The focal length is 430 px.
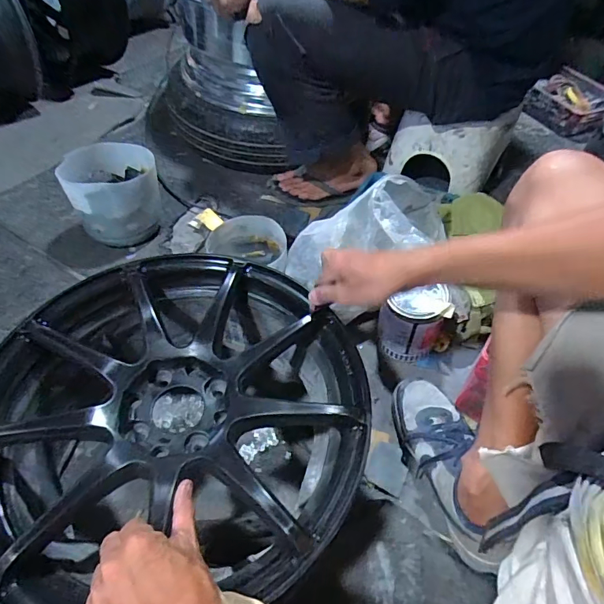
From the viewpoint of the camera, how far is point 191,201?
0.978 metres

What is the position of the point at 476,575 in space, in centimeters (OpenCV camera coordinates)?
(22.5, 35.4, 55.8)

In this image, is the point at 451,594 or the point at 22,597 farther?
the point at 451,594

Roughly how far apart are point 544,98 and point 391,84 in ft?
2.859

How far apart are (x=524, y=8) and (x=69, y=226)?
918mm

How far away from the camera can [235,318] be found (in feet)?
2.141

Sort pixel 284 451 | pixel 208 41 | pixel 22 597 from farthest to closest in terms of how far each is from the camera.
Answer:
pixel 208 41, pixel 284 451, pixel 22 597

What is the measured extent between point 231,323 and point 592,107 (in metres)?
1.327

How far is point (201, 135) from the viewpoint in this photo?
98.7 cm

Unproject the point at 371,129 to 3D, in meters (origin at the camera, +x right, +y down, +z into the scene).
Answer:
(0.200, -0.496, 1.243)

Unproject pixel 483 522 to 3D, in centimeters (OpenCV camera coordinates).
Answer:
(22.2, 27.0, 52.8)

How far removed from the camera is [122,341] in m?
0.619

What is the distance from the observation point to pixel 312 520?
0.428m

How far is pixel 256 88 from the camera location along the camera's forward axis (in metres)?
0.919

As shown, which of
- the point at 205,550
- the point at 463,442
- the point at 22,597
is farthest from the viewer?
the point at 463,442

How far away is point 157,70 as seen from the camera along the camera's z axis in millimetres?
1258

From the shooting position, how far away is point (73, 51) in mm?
1129

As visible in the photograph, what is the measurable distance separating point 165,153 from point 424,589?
103.0cm

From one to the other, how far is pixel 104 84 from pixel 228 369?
100.9 cm

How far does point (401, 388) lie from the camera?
0.694m

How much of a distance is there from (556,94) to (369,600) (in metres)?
1.501

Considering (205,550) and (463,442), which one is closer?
(205,550)

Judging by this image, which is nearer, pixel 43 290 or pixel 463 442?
pixel 463 442
